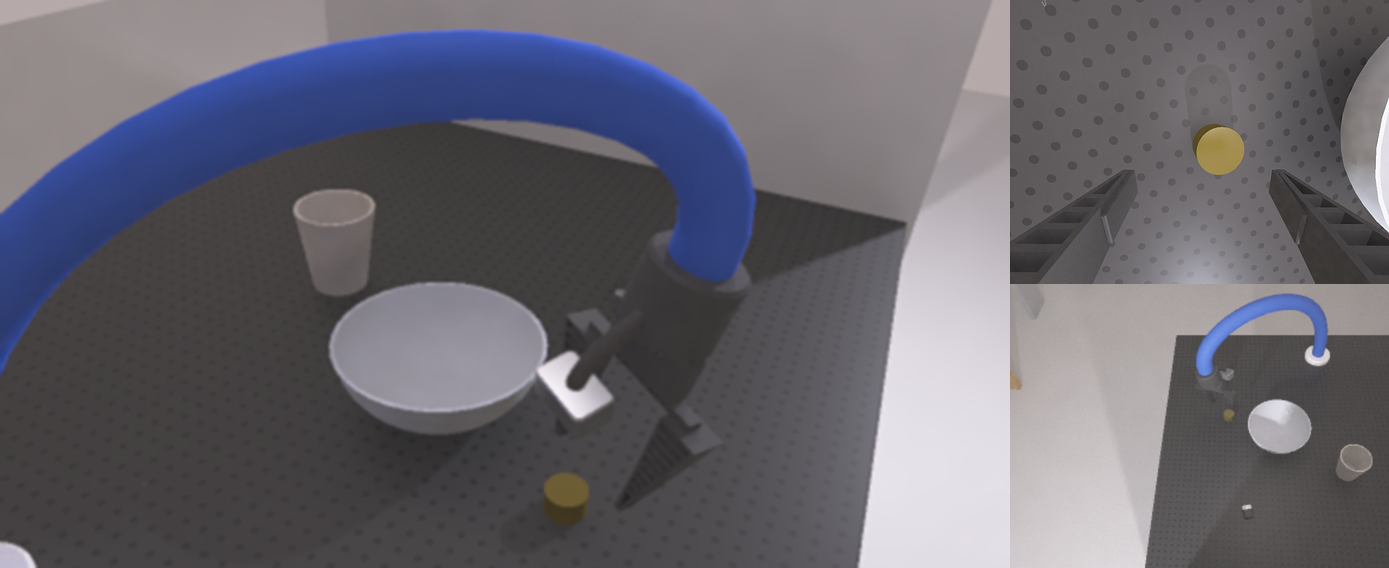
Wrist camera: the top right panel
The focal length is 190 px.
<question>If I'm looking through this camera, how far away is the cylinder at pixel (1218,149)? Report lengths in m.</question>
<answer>~0.140 meters</answer>
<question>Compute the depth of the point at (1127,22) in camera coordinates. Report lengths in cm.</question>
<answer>~13.2 centimeters</answer>
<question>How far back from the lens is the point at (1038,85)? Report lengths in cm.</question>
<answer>~13.1 centimeters</answer>
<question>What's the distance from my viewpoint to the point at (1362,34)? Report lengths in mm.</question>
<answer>~164 millimeters</answer>
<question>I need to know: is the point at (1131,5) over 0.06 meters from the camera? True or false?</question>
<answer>True</answer>
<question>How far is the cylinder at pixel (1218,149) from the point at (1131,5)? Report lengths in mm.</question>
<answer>~116 millimeters</answer>
